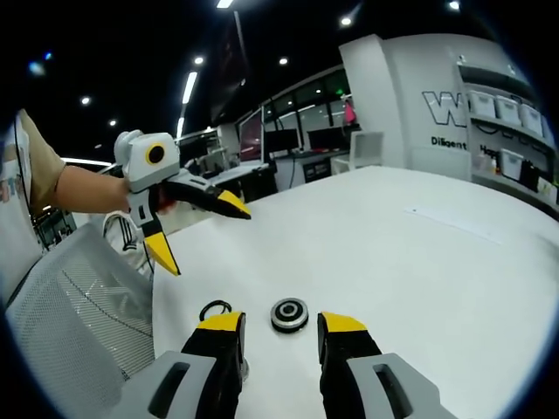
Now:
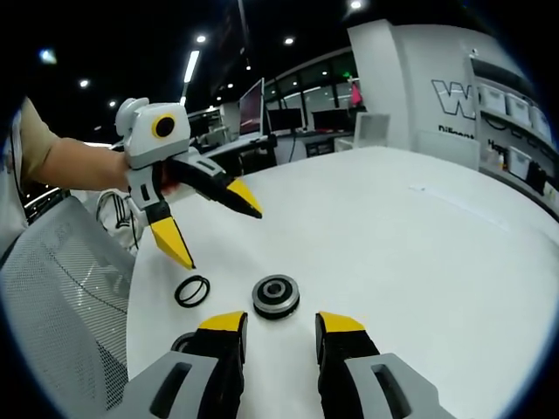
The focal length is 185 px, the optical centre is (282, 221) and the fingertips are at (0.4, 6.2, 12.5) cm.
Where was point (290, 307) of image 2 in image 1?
[301, 324]
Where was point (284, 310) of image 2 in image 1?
[295, 326]
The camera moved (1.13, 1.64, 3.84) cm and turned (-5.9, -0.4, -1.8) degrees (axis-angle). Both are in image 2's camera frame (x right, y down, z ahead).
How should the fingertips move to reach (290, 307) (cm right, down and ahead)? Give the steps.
Match in image 1: (301, 324)
Lens distortion: too large to triangulate
Estimated depth ≈ 14.2 cm
Right of the camera ≈ 0.7 cm
Down from the camera ≈ 7.1 cm
Offset = (right, down, depth) − fingertips = (0.7, 7.1, 14.2) − (0.4, 6.2, 12.5) = (0.3, 0.9, 1.7) cm
Is that point where the fingertips would close? no
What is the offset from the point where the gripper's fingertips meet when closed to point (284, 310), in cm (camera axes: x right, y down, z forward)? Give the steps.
Match in image 1: (295, 326)
Lens distortion: too large to triangulate
Estimated depth ≈ 14.0 cm
Right of the camera ≈ 0.2 cm
Down from the camera ≈ 7.3 cm
Offset = (right, down, depth) − fingertips = (0.2, 7.3, 14.0) − (0.4, 6.2, 12.5) = (-0.2, 1.1, 1.5) cm
Is that point where the fingertips would close? maybe
